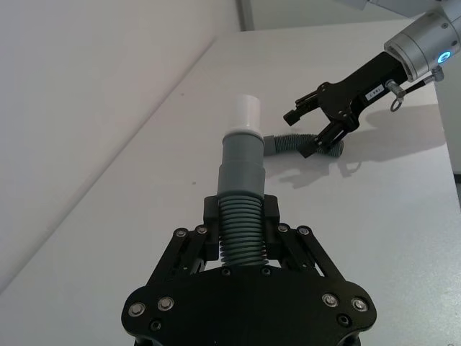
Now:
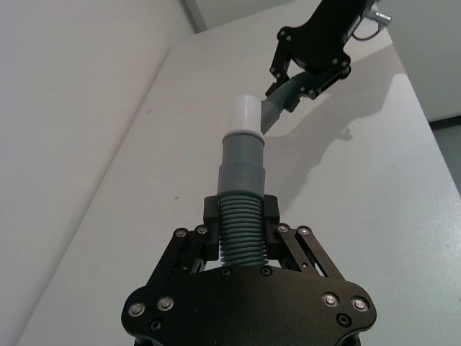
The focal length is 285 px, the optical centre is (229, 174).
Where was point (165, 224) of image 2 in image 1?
[182, 207]
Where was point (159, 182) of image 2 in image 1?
[184, 165]
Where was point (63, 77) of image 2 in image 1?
[118, 43]
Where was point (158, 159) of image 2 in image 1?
[187, 144]
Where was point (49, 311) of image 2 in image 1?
[56, 260]
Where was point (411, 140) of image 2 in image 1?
[437, 189]
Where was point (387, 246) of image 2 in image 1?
[392, 283]
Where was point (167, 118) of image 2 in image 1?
[203, 107]
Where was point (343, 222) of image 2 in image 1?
[355, 249]
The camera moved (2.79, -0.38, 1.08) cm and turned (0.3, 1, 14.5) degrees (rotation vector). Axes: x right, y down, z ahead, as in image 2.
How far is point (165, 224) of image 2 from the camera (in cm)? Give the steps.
Same point in image 1: (182, 207)
Lens distortion: small
Corrected for the turn = (182, 207) rotated by (-0.3, -1, -14.5) degrees = (187, 220)
Parallax in x = 187 - 165 = 22 px
Pixels from centre = 187 - 229 = -42 px
Depth = (focal length · move right - pixels from centre · move ahead) / parallax = (285 · 2.79 - (-42) · 1.08) / 22 = (795.15 - (-45.36)) / 22 = 840.51 / 22 = 38.2 cm
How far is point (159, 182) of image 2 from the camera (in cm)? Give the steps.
Same point in image 1: (184, 165)
Lens distortion: small
Corrected for the turn = (184, 165) rotated by (-0.3, -1, -14.5) degrees = (178, 179)
Parallax in x = 178 - 159 = 19 px
Pixels from centre = 178 - 229 = -51 px
Depth = (focal length · move right - pixels from centre · move ahead) / parallax = (285 · 2.79 - (-51) · 1.08) / 19 = (795.15 - (-55.08)) / 19 = 850.23 / 19 = 44.7 cm
